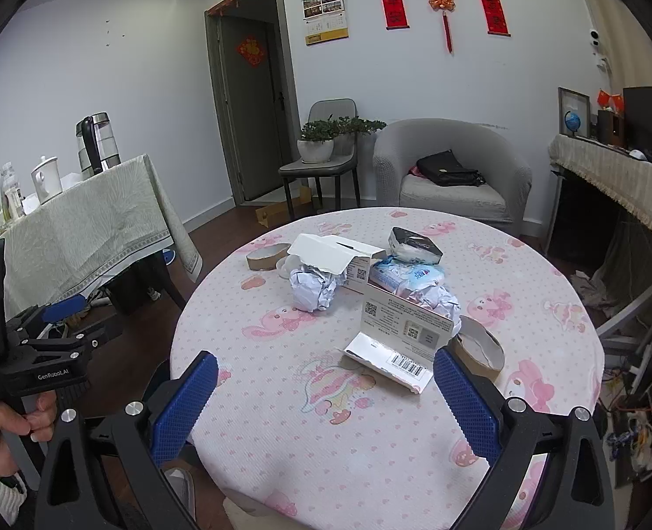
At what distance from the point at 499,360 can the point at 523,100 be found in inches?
66.05

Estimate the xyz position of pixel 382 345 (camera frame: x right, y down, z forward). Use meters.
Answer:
(0.046, 0.066, 0.211)

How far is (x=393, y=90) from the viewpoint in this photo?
4.500 ft

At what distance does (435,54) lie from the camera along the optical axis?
112.4 centimetres

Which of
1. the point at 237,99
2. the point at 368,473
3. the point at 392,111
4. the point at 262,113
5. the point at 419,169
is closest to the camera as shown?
the point at 368,473

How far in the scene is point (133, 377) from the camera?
2.600 ft

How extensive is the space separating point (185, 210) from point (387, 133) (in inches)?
67.53

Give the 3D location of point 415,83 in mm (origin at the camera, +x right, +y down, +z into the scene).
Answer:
(540, -1098, 1287)

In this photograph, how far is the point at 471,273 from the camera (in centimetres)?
28.9

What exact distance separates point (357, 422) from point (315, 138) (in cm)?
144.7

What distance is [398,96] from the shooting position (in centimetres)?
138.3

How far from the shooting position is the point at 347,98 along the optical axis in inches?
59.25

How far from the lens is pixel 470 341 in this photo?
0.184 metres

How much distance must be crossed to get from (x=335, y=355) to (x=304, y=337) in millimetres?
37

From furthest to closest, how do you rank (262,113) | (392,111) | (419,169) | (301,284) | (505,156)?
(262,113), (392,111), (419,169), (505,156), (301,284)

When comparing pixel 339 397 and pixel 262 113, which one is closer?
pixel 339 397

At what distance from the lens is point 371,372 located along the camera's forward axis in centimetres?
19.5

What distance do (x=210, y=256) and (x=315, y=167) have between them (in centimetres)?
84.5

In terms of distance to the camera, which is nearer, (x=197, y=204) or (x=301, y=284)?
(x=301, y=284)

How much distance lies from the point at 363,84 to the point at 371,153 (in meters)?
0.482

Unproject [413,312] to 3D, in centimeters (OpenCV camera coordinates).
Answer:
(6.1, 3.3, 18.0)

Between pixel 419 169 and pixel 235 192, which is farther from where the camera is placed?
pixel 235 192

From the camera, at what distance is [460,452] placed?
12.5 cm
